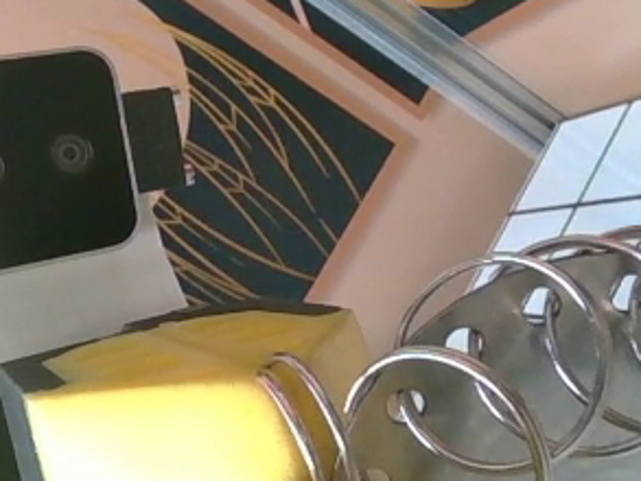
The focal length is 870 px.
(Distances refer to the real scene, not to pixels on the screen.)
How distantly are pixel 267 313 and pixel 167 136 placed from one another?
56mm

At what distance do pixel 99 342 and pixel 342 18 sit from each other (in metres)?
0.71

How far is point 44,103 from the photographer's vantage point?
0.557 ft

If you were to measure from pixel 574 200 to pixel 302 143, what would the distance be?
246mm

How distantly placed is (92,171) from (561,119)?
28.63 inches

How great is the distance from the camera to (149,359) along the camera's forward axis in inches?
4.79

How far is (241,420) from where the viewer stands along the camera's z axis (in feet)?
0.32

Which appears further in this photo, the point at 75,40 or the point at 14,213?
the point at 75,40

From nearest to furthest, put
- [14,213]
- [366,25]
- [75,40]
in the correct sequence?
[14,213] < [75,40] < [366,25]

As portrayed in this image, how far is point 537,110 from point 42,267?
0.74 m

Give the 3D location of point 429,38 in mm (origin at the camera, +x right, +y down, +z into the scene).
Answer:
(101, -189, 818)

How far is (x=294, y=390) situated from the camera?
10.3cm

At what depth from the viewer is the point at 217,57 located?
785mm

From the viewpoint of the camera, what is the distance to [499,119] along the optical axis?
851mm

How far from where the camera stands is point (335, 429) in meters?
0.10

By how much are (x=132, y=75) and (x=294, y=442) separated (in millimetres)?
705

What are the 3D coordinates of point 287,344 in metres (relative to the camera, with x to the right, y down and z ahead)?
(-0.005, 0.014, 0.116)

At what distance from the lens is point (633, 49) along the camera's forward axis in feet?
2.29

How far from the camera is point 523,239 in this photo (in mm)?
744

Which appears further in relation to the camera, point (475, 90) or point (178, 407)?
point (475, 90)

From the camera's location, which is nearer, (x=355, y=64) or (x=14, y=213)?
(x=14, y=213)

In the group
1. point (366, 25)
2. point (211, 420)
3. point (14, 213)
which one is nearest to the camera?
point (211, 420)

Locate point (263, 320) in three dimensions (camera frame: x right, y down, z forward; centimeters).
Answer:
(-1.0, 1.3, 14.4)
